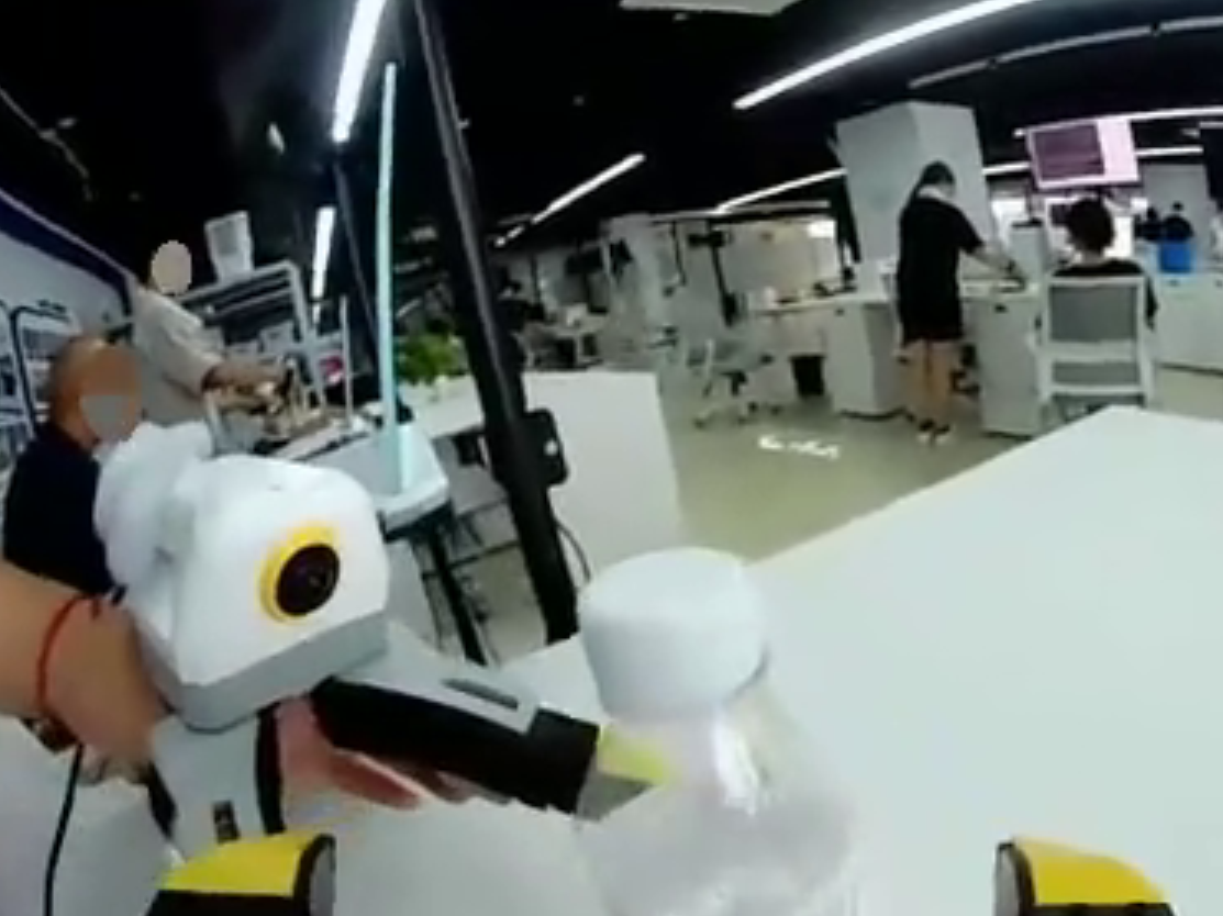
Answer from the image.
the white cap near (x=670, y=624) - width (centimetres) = 3
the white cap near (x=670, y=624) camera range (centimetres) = 11
